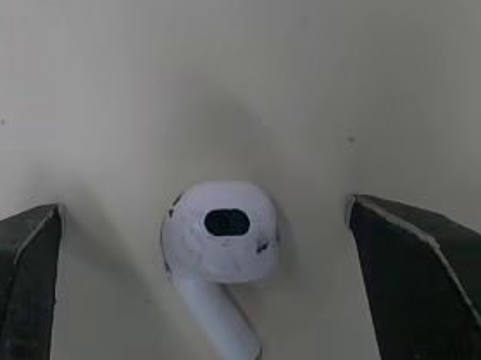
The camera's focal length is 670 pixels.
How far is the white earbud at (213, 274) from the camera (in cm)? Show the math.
True size ≈ 2.4 cm
Opposite edges: (204, 329), (230, 183)
Size in the image = √((230 - 204)² + (329 - 183)²) = 148 px
Distance = focal length · true size / size in the image = 670 · 2.4 / 148 = 10.9 cm
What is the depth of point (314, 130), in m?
0.101
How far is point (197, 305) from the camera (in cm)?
10.5
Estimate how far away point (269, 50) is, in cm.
9.8
